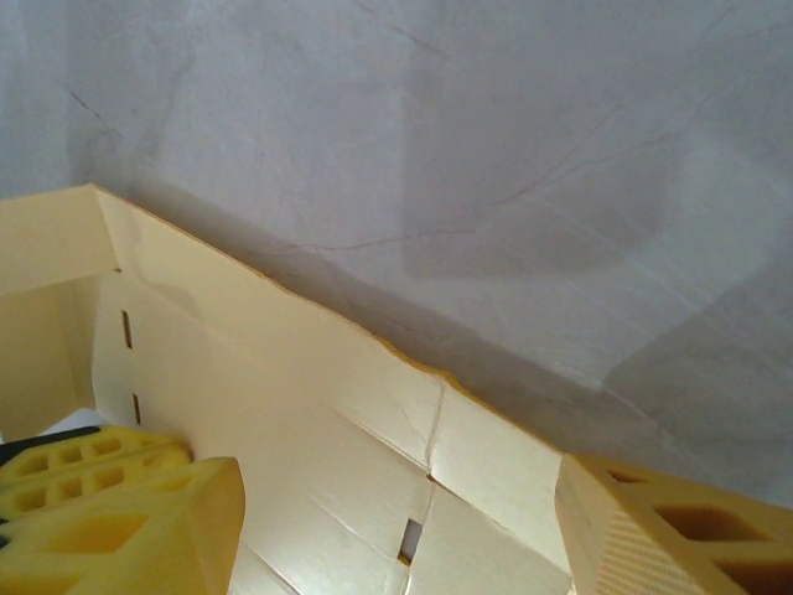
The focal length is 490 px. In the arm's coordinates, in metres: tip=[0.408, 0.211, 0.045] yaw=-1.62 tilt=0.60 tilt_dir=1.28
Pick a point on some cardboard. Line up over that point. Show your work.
Cardboard: at (144, 327)
Spot straight below the gripper: (465, 413)
Gap right in the picture ~ -0.144 m
Gap up in the picture ~ -0.010 m (measured in the arm's xy plane; from this camera angle, the point appears above the landing spot)
Picture right, in the arm's axes = (cos(yaw), sin(yaw)) = (cos(-1.62), sin(-1.62)) = (-0.049, -0.999)
Picture up, in the arm's axes = (-sin(yaw), cos(yaw)) = (0.999, -0.049)
Move = gap right * picture right + gap up * picture up = -0.144 * (-0.049, -0.999) + (-0.010) * (0.999, -0.049) = (-0.003, 0.144) m
Goal = tip + move = (0.408, 0.211) + (-0.003, 0.144) = (0.405, 0.355) m
Length of the move = sqrt((-0.003)**2 + 0.144**2) = 0.144 m
Already lined up (within 0.02 m)? 0.144 >= 0.02, so no
